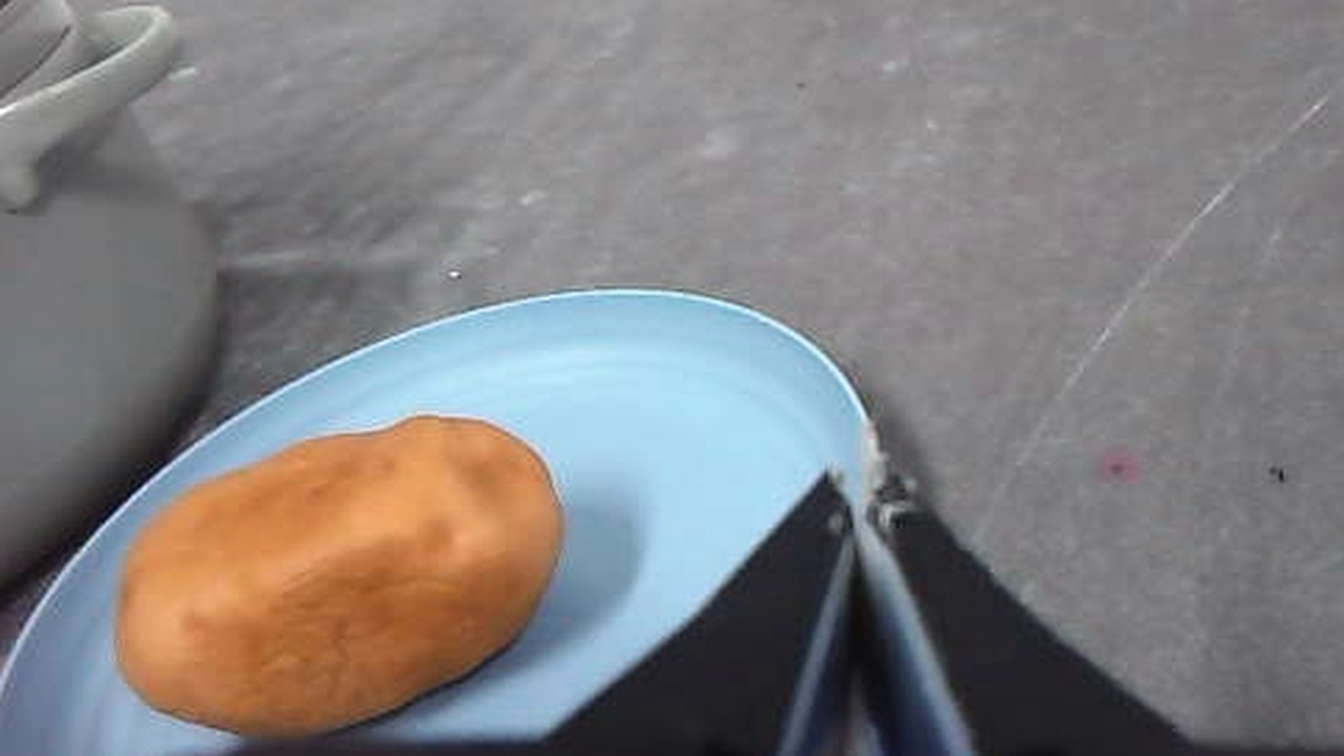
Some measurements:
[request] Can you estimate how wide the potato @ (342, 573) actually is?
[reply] 62 mm
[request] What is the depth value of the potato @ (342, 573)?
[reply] 249 mm
